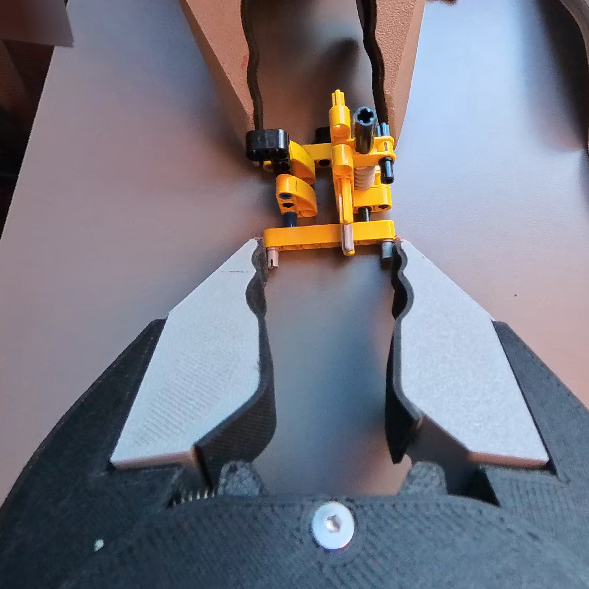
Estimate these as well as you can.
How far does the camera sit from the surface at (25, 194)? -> 7.2 inches
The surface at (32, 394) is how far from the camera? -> 6.4 inches
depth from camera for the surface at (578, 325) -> 5.2 inches
